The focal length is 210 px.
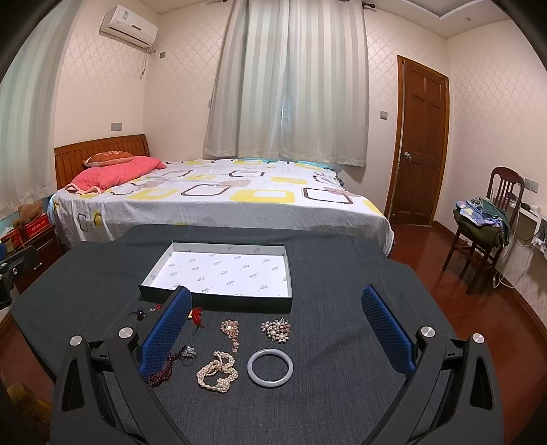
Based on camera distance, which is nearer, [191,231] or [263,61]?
[191,231]

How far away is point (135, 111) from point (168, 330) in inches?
104.47

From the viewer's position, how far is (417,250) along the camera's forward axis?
1665mm

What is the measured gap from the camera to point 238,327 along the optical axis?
0.344m

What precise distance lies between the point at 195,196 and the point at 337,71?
1.875 metres

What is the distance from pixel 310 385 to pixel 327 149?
6.554ft

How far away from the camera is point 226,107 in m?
1.805

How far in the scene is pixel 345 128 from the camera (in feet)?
6.000

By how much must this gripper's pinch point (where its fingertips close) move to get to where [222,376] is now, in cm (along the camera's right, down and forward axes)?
(-8.2, 18.2, 11.9)

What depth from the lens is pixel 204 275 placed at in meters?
0.475

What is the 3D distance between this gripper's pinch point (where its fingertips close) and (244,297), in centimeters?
26.9

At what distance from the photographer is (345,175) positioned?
2.082 metres

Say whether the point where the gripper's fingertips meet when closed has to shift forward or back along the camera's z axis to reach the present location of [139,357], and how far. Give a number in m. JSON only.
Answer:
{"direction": "back", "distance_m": 0.074}

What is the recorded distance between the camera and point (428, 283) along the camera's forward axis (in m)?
1.217

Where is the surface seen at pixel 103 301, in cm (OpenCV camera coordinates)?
(-39.4, 16.4, 33.6)

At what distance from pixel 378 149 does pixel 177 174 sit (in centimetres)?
196.2

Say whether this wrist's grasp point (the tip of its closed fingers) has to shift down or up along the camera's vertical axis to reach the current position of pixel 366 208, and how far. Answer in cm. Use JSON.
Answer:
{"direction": "up", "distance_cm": 12.3}

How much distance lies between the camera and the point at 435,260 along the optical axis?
150.0cm

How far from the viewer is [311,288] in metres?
0.454

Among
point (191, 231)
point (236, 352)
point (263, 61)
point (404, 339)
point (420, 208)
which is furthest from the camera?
point (420, 208)

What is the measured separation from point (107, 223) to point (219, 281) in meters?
0.807

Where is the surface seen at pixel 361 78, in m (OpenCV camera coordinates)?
(0.866, -1.537, 1.598)

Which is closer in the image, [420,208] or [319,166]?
[319,166]

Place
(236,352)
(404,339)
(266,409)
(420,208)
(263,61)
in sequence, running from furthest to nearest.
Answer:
1. (420,208)
2. (263,61)
3. (236,352)
4. (266,409)
5. (404,339)

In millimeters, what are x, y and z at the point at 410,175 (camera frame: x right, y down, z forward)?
(1532, -614, 1992)

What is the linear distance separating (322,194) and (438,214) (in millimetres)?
2298

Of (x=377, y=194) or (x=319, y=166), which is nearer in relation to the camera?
(x=319, y=166)
